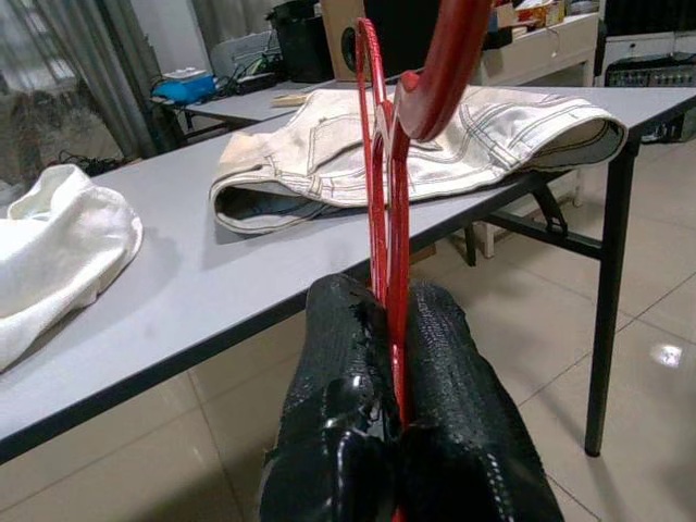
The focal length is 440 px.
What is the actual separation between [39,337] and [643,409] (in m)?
1.082

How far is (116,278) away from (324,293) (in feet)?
1.274

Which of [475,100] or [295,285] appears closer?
[295,285]

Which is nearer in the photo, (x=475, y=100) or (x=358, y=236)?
(x=358, y=236)

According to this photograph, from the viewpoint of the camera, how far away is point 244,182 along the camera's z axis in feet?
1.327

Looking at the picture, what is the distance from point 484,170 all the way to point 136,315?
33.4 centimetres

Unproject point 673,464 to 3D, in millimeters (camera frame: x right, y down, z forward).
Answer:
(616, 390, 835)

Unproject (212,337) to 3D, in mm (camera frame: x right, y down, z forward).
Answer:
(-94, 53, 296)

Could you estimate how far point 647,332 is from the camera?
1103 millimetres

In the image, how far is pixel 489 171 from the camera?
1.357 feet

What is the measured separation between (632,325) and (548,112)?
3.129 feet

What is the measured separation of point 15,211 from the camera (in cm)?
39.8

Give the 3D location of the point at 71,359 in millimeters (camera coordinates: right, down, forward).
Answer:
(-194, 69, 302)

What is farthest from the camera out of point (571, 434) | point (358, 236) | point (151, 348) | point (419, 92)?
point (571, 434)

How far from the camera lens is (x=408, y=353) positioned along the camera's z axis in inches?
2.89

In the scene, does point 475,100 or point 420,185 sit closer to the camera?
point 420,185

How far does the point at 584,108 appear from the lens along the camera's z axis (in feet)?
1.301

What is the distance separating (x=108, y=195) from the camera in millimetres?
416

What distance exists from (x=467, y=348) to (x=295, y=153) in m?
0.523

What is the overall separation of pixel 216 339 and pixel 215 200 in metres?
0.153

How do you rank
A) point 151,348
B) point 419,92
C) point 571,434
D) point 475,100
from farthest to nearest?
point 571,434, point 475,100, point 151,348, point 419,92

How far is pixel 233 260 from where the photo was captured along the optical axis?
0.388 metres

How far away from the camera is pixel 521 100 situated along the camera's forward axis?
1.646ft
